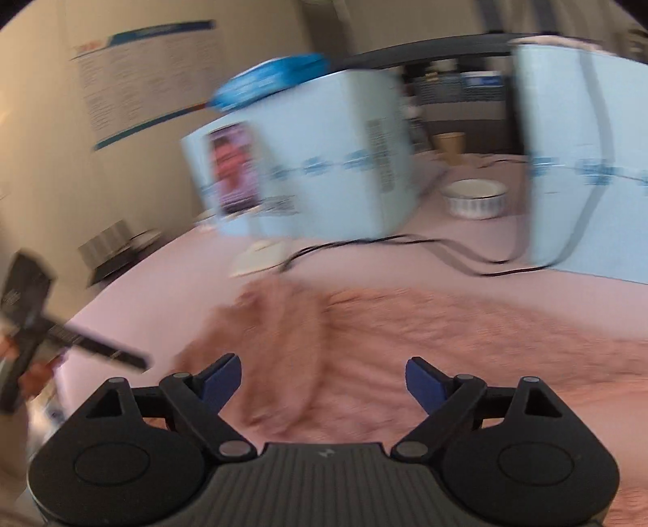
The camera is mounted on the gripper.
> The spot @ (446, 345) is how far from the camera? No need to be exact.
About 25 cm
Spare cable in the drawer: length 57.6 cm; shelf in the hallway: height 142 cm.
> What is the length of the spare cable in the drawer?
The spare cable in the drawer is 57.6 cm long.
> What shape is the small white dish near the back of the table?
Round, like a shallow bowl
> what depth is the surface at (213, 448) at
No need to be exact.
About 5 cm
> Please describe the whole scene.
A black gripper reaches over a pale pink table with a crumpled pink cloth on it. Behind the cloth are light blue boxes, a small white bowl and black cables. A sheet of printed paper hangs on the wall, and someone's hand holds a dark device at the left.
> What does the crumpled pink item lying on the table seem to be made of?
It seems to be made of soft fabric.
